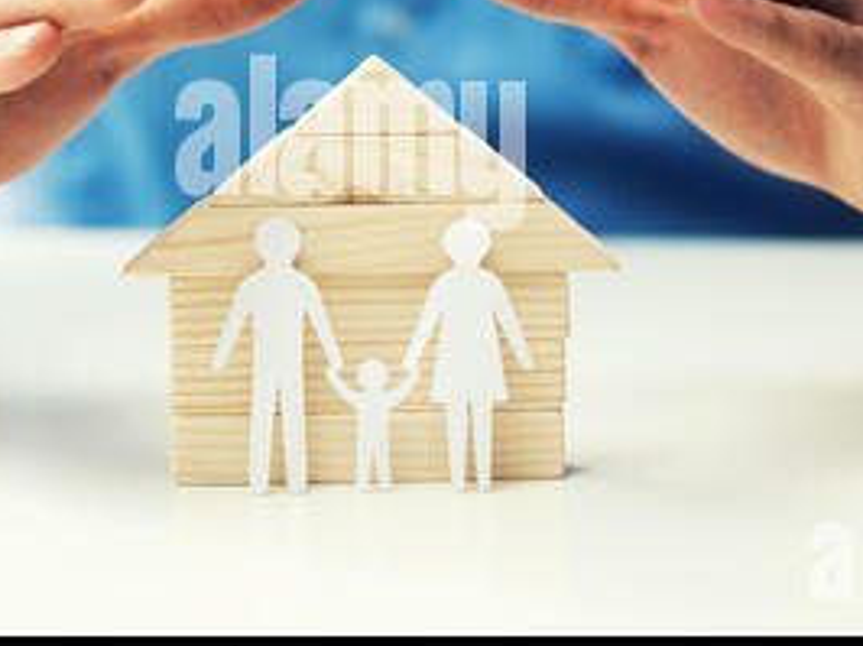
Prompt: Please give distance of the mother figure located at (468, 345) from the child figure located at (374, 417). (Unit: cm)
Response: 2.9 cm

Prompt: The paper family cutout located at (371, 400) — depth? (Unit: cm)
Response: 57.3 cm

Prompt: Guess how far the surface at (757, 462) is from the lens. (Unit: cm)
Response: 59.2 cm

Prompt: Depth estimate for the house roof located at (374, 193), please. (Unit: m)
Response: 0.572 m

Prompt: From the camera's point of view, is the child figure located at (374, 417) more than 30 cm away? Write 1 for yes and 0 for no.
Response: 1

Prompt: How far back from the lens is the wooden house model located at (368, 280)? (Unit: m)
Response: 0.574 m

